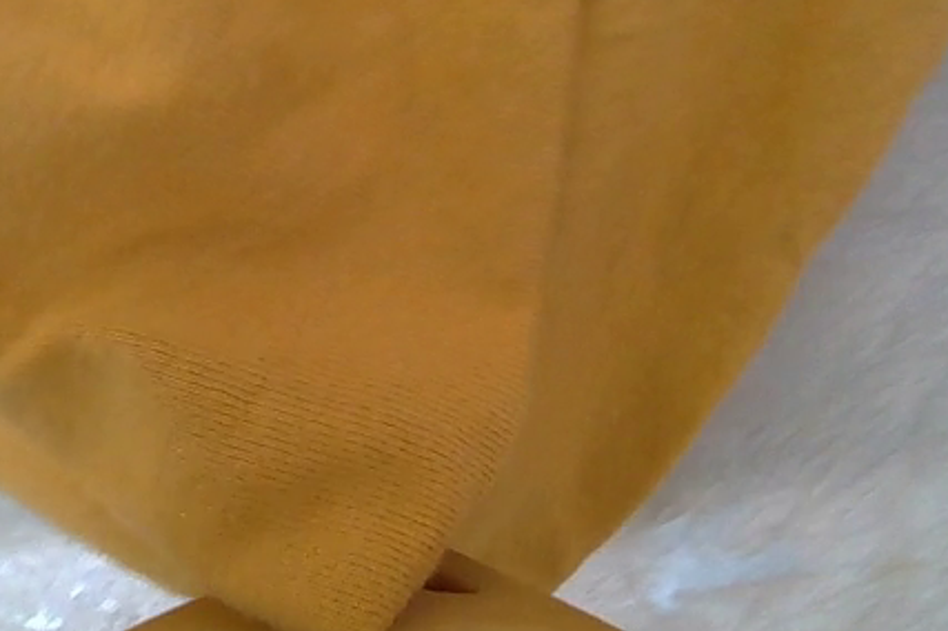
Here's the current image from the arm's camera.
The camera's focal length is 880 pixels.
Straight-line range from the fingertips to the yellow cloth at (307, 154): 1.9 inches.
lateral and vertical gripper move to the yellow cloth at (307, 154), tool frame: Left 0.3 inches, up 1.6 inches.
